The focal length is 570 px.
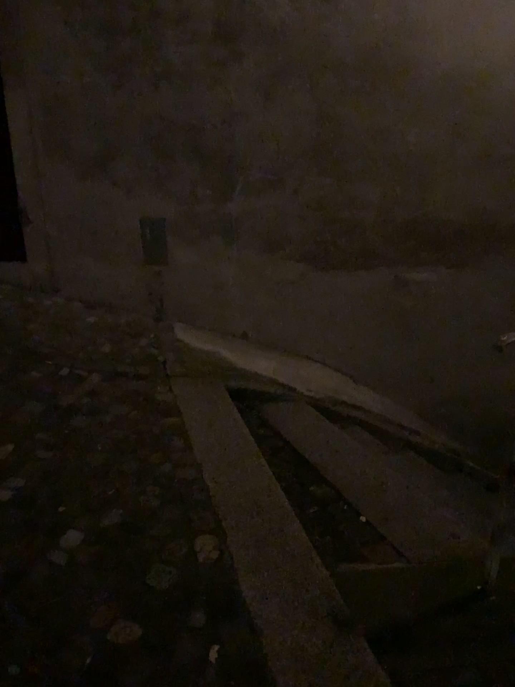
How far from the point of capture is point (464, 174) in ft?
10.5

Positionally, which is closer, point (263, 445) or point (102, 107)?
point (263, 445)

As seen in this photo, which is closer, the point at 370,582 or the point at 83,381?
the point at 370,582

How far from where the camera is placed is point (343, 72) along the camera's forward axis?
10.2ft

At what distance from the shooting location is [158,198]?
352cm

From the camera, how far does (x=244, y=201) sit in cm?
345

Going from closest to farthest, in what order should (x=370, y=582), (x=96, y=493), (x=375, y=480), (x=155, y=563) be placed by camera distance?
(x=155, y=563) < (x=370, y=582) < (x=96, y=493) < (x=375, y=480)

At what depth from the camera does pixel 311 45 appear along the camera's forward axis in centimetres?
309

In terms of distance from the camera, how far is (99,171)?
3.50 metres

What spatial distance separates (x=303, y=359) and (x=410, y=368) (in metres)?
0.69

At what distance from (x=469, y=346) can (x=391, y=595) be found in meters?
2.13

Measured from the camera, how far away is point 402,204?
10.9 ft

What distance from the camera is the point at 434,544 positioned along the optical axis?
81.8 inches

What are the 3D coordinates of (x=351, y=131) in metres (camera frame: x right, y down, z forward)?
(0.53, -1.15, 3.21)

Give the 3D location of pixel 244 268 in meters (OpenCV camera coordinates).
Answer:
(-0.08, -0.43, 3.61)

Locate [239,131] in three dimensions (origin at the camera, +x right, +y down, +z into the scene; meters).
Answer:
(-0.10, -1.18, 3.30)

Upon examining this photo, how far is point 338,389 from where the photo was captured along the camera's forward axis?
3.59 m

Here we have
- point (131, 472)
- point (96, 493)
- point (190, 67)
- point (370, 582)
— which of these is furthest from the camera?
point (190, 67)

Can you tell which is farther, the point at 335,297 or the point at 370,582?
the point at 335,297

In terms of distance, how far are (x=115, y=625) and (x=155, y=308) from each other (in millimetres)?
2471

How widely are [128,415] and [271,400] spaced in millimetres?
900

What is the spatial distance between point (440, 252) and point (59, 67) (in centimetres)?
248

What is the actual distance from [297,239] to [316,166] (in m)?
0.44
